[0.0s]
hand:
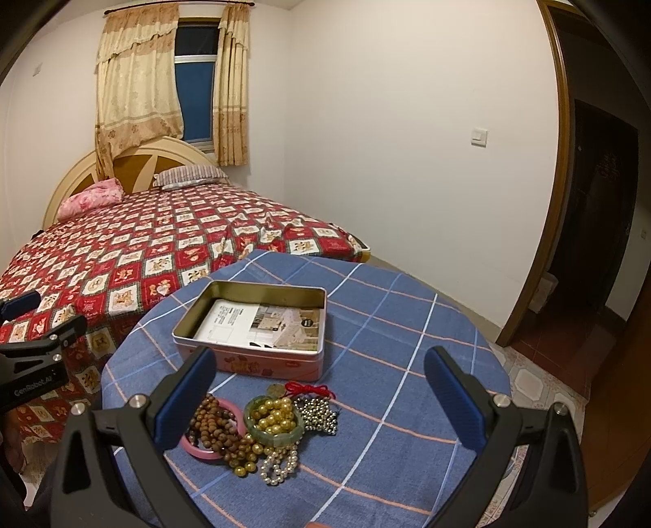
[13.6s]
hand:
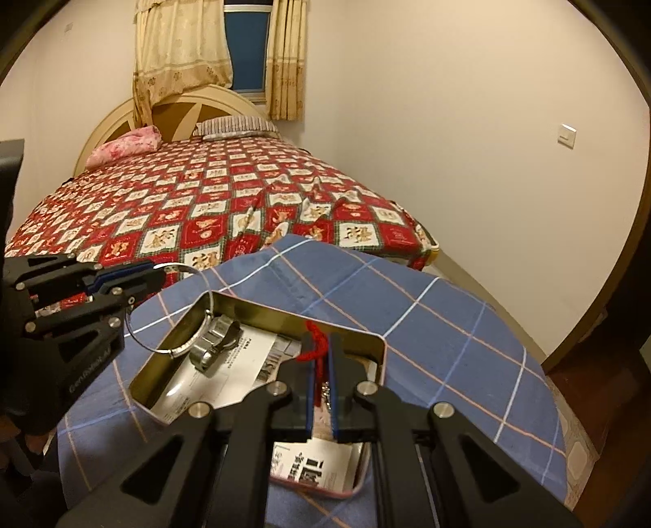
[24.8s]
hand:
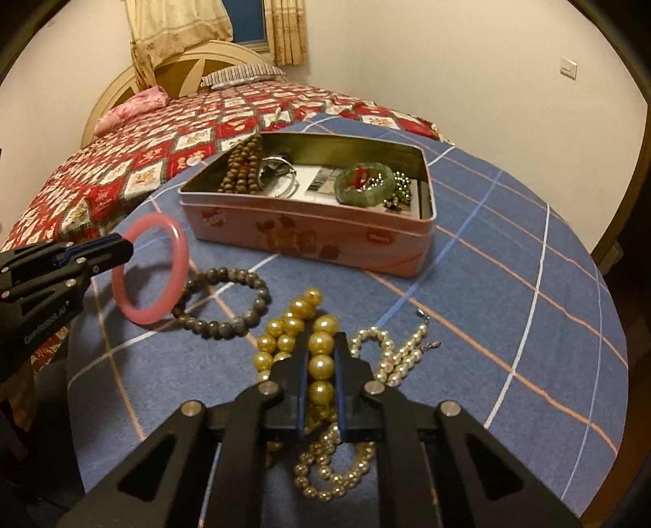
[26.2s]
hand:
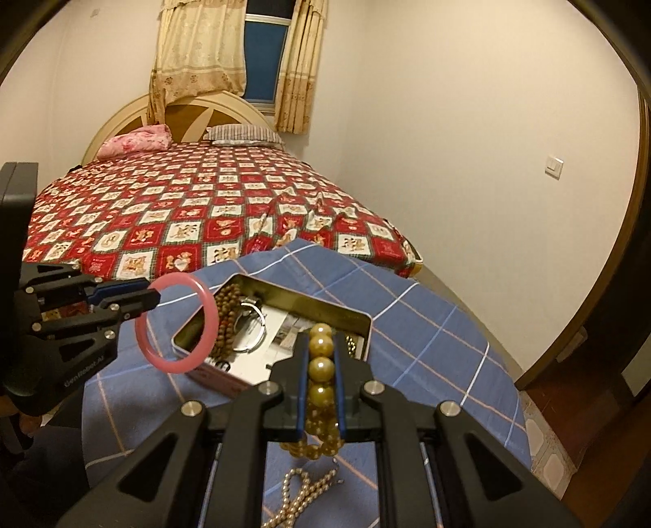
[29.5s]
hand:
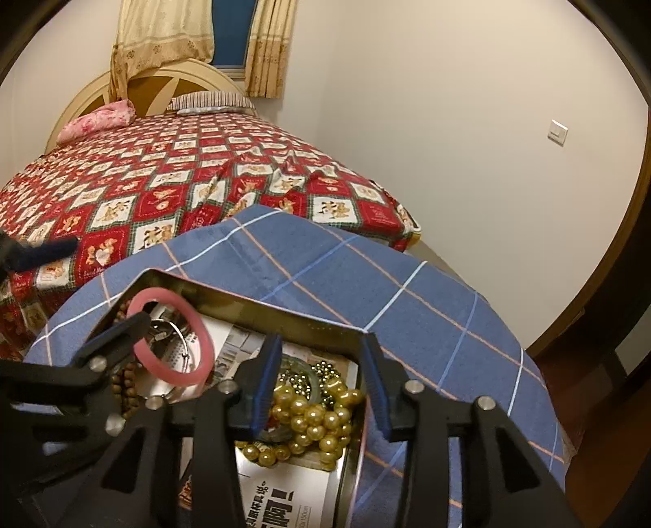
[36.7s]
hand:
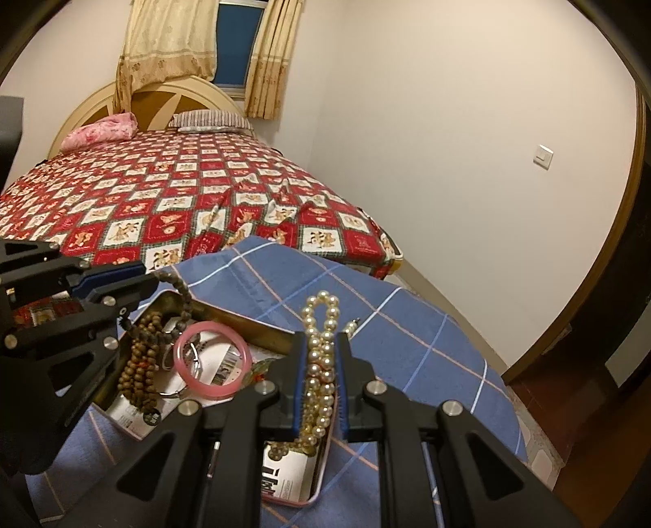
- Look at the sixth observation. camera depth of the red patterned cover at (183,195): 49.6 cm
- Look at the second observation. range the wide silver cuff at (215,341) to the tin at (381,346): 16.2 cm
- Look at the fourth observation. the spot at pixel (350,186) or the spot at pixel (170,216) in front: the spot at pixel (170,216)
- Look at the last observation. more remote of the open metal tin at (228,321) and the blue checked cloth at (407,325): the blue checked cloth
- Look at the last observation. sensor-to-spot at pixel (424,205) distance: 132.3 cm
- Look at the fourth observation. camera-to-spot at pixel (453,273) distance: 136.9 cm
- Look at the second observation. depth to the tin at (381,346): 22.4 cm
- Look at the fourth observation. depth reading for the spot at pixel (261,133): 172.1 cm
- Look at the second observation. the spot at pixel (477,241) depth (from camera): 115.7 cm
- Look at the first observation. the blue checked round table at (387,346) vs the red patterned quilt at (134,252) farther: the red patterned quilt
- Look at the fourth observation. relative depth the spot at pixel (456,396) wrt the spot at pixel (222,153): -109.1 cm
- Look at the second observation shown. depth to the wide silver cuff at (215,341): 22.8 cm
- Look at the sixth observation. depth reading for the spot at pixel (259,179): 70.8 cm
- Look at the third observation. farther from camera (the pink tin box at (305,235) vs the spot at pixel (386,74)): the spot at pixel (386,74)
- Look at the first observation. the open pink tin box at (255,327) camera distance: 37.6 cm
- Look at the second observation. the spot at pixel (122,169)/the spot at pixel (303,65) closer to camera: the spot at pixel (122,169)
